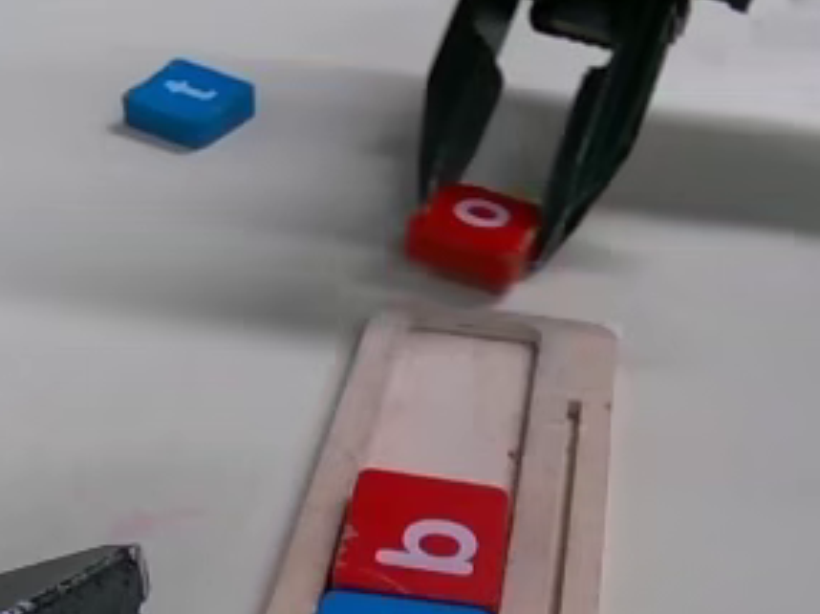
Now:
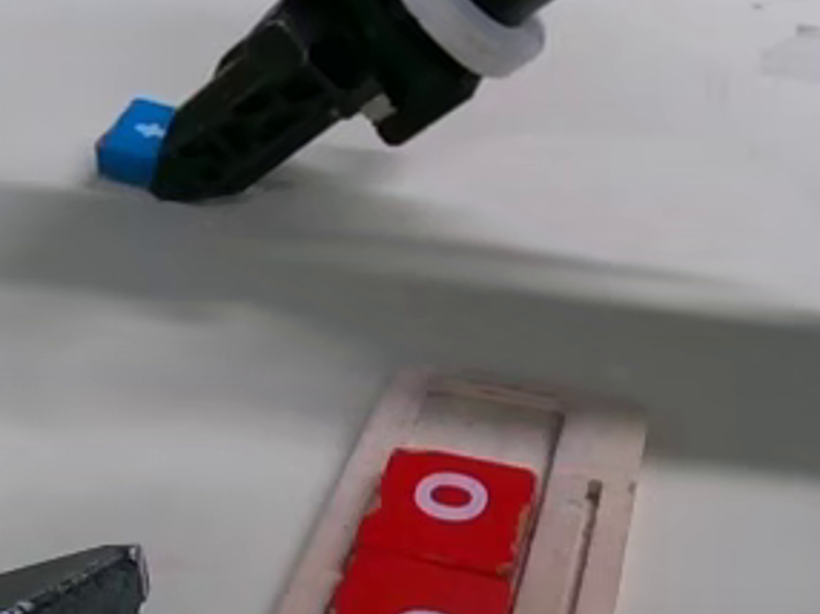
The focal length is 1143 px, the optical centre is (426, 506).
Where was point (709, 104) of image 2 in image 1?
[706, 63]
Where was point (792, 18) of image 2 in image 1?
out of view
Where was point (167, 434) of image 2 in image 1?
[191, 372]
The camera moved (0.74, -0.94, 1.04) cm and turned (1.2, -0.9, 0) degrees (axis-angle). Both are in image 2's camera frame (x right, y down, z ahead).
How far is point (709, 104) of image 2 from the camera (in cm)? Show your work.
Match in image 1: (706, 63)
Lens distortion: small
Corrected for the turn = (706, 63) rotated by (-1.2, 0.9, 0) degrees = (723, 89)
Disparity in y = 89 - 104 = -15 px
Pixels from centre = 89 - 506 = -417 px
Depth = (focal length * move down - pixels from centre * move ahead) / disparity = (1143 * (-0.94) - (-417) * 1.04) / (-15) = (-1074.42 - (-433.68)) / (-15) = -640.74 / (-15) = 42.7 cm
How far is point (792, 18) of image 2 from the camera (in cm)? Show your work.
Match in image 1: out of view, so can't triangulate
Estimated depth ~ 49.6 cm
